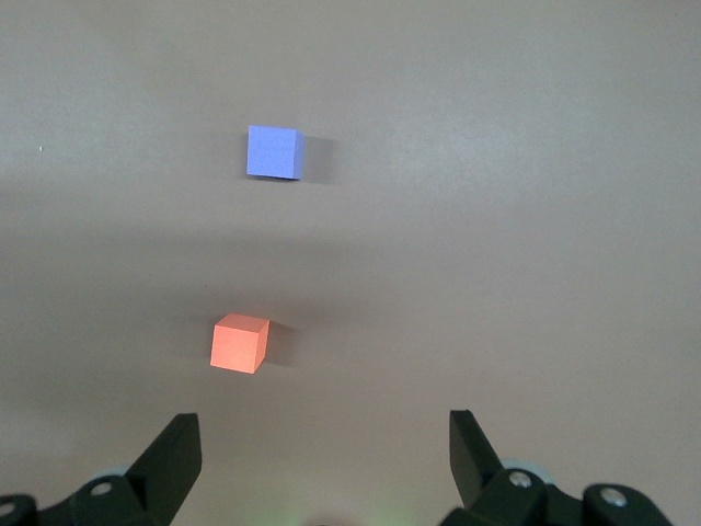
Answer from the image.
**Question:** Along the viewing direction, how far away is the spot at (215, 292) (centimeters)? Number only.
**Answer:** 62.9

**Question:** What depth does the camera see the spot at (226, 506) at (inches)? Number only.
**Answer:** 27.5

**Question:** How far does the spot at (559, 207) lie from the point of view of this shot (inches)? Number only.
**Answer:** 22.5

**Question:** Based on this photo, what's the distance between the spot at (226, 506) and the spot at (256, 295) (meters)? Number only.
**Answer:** 0.372

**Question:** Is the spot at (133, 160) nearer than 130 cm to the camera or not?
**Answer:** Yes.

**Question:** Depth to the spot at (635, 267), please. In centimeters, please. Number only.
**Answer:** 58.0

